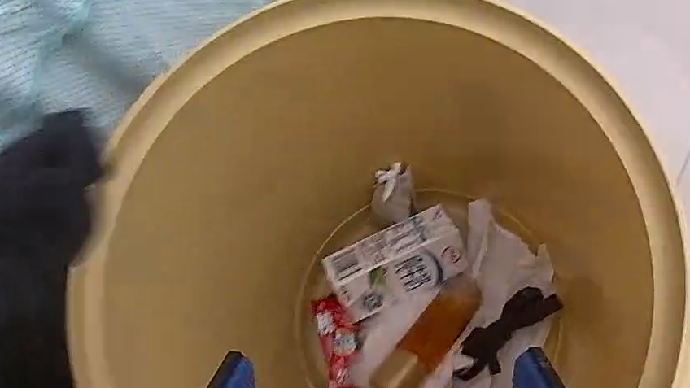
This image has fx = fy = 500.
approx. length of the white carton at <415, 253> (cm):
11.6
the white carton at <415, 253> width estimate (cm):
5.6
